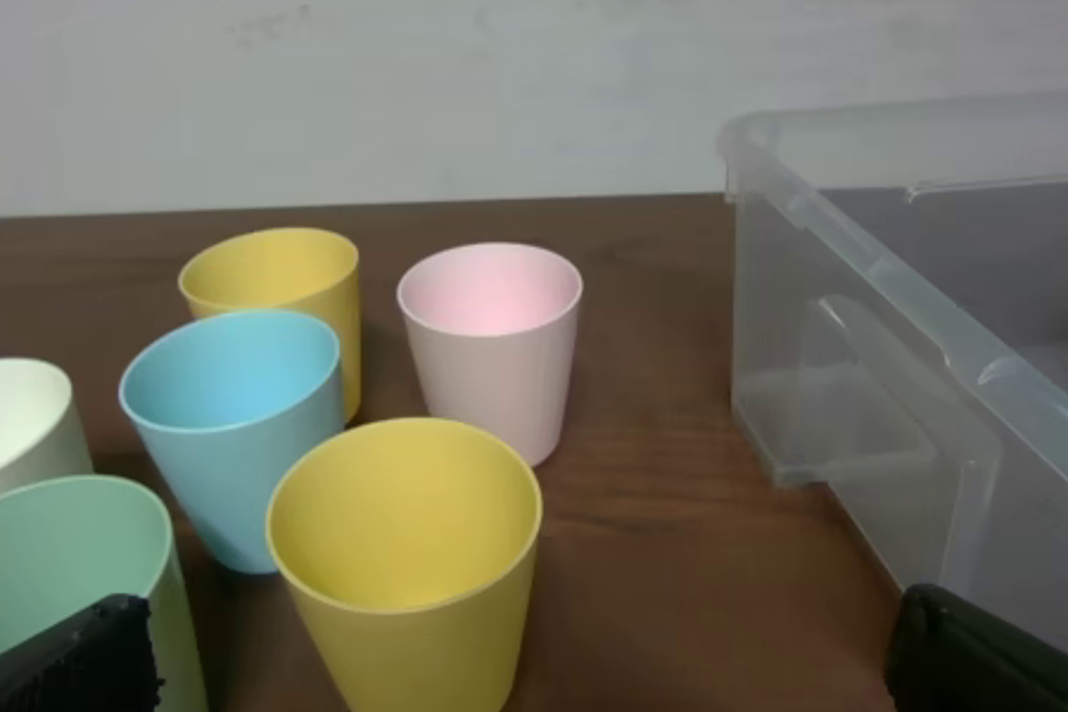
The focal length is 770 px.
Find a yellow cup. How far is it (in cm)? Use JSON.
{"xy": [409, 501], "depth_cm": 25.2}
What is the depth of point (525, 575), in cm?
21.2
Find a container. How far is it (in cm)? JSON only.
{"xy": [957, 224], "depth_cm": 35.2}
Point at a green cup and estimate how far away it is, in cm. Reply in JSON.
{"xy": [65, 544], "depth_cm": 23.3}
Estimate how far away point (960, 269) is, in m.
0.366
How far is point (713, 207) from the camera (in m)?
0.573
